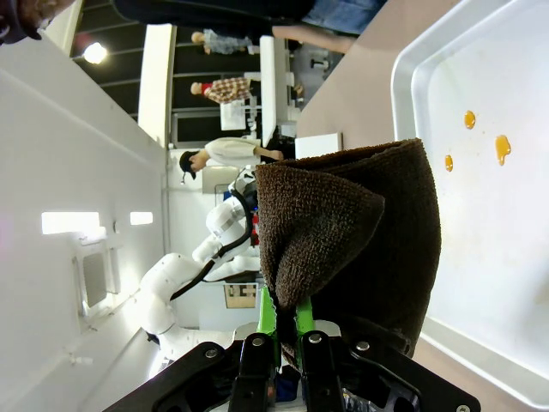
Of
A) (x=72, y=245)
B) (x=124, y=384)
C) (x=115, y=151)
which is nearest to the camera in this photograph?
(x=72, y=245)

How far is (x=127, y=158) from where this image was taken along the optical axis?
4010 mm

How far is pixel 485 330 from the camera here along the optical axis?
25.2cm

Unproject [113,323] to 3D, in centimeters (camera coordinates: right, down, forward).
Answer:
(-179.6, 123.9, 302.7)

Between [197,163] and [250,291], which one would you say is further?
[250,291]

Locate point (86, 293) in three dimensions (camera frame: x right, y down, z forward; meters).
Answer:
(-1.784, 0.775, 2.525)

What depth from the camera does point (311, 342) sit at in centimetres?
9.8

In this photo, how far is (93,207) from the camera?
2.912 metres

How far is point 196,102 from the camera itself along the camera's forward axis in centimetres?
604.7

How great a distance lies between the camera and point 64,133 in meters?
2.321

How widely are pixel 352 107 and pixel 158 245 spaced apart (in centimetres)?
524.8

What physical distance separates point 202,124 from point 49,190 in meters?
4.506

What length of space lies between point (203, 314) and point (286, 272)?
605.9 centimetres

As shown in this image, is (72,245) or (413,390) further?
(72,245)

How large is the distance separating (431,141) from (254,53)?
217.94 inches

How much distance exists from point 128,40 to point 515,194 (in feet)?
22.373

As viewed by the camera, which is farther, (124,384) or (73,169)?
(124,384)

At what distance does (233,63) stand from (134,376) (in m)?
5.662

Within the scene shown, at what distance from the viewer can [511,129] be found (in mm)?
216

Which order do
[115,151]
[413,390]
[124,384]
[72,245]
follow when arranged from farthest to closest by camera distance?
1. [115,151]
2. [124,384]
3. [72,245]
4. [413,390]

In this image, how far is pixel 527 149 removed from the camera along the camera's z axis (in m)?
0.200

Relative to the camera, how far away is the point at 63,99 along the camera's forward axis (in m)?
2.235

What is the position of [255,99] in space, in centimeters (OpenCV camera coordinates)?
(-31.1, -180.5, 482.4)
